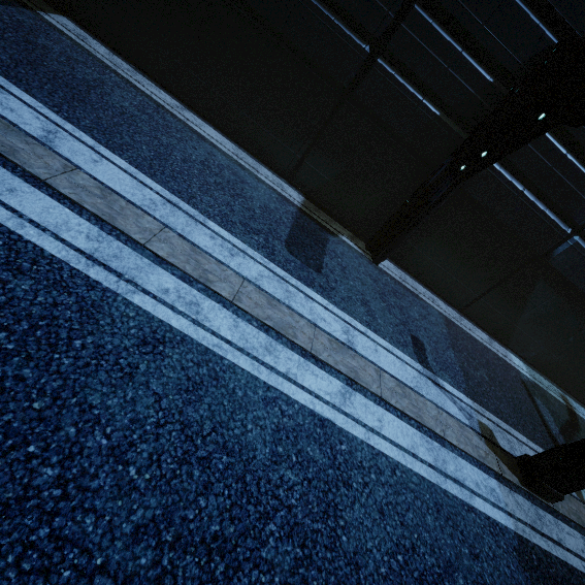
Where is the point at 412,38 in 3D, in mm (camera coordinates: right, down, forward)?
(2209, -4683, 6337)

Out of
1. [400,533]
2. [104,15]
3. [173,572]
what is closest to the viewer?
[173,572]

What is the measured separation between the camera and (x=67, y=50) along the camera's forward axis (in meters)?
6.18

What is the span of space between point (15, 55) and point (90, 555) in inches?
267

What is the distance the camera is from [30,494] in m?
1.96

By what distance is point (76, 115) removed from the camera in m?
4.97

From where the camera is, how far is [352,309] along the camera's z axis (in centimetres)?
594

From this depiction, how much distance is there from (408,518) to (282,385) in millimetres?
1972

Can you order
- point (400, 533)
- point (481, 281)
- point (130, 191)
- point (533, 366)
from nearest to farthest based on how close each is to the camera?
point (400, 533) → point (130, 191) → point (481, 281) → point (533, 366)

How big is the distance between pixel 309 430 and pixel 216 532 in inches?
55.3

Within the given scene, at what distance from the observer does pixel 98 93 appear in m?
5.78

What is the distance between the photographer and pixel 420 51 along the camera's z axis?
6412 mm

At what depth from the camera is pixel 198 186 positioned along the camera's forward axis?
5.66m

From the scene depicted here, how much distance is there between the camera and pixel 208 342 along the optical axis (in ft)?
11.7

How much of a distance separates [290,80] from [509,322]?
8441 mm

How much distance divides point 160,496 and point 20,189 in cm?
340

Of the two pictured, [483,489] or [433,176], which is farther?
[433,176]

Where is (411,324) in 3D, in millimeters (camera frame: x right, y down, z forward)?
(2496, 685, 6990)

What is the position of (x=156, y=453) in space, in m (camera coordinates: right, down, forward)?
(-1.07, 1.27, 2.52)

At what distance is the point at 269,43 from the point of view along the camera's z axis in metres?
6.90

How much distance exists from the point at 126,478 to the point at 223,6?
324 inches

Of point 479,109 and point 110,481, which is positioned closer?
point 110,481

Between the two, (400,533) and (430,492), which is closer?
(400,533)
